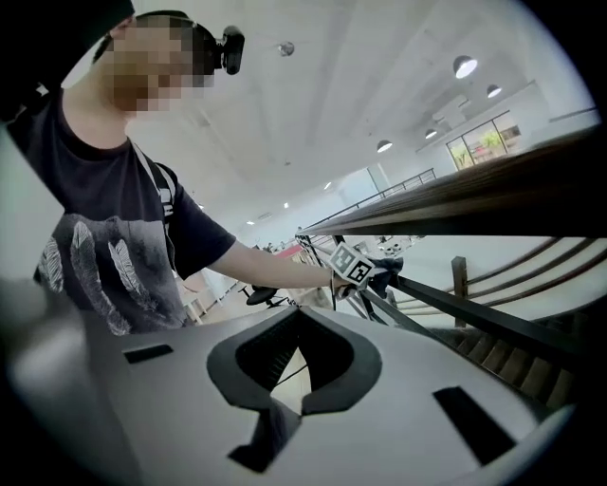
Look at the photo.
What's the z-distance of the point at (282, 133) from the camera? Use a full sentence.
In camera coordinates, the point at (282, 133) has a depth of 3015 mm.
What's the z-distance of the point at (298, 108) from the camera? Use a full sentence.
In camera coordinates, the point at (298, 108) has a depth of 2439 mm.
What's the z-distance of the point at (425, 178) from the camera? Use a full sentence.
In camera coordinates, the point at (425, 178) has a depth of 5126 mm.
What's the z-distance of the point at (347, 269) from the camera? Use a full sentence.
In camera coordinates, the point at (347, 269) has a depth of 316 mm.
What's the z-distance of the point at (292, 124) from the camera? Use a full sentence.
In camera coordinates, the point at (292, 124) has a depth of 2846 mm.
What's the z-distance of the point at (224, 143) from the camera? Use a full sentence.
In camera coordinates, the point at (224, 143) has a depth of 2626 mm.
